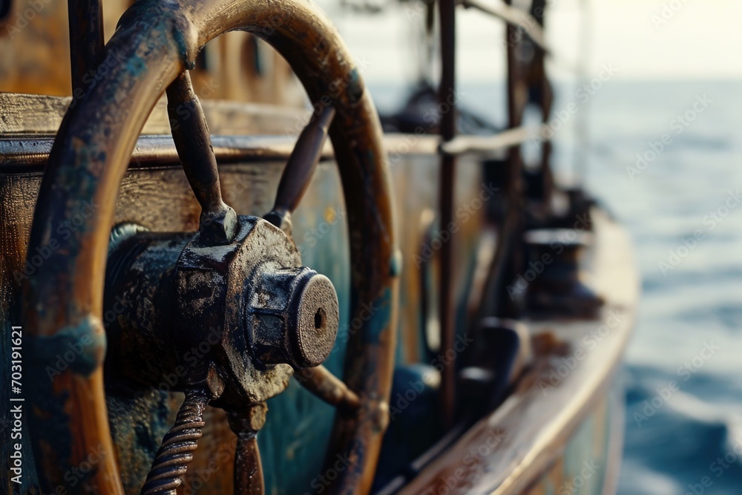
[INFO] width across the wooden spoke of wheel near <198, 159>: 3 cm
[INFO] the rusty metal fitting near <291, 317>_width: 9 cm
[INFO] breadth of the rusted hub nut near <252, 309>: 15 cm
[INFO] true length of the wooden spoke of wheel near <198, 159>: 15 cm
